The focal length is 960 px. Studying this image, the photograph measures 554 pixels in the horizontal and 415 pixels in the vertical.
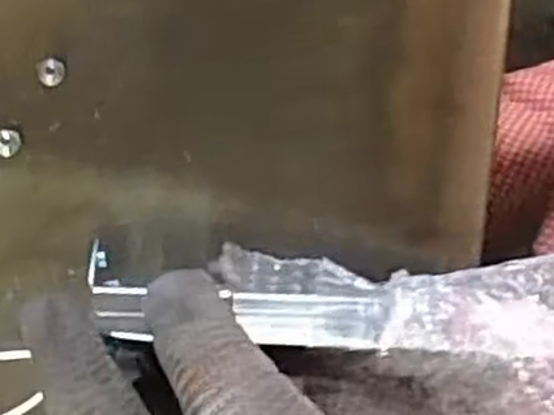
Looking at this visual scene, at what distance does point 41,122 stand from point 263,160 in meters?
0.076

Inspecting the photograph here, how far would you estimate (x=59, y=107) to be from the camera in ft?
1.063

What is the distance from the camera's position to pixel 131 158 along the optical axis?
0.315 metres

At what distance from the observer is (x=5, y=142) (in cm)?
31.6

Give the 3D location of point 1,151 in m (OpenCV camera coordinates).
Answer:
(-0.091, -0.018, 0.315)

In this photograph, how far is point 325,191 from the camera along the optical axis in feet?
1.038

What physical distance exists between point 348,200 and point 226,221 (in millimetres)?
41

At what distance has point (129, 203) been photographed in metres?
0.309

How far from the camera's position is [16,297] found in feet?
0.987

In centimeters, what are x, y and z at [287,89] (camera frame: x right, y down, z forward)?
(0.3, -3.9, 32.7)

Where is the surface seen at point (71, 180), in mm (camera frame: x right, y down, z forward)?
(-68, -9, 313)

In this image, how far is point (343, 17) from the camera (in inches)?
13.27

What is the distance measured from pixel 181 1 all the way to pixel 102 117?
5.1cm

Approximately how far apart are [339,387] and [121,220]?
10.0 centimetres

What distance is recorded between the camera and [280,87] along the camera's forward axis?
0.327m

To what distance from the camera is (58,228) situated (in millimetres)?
308
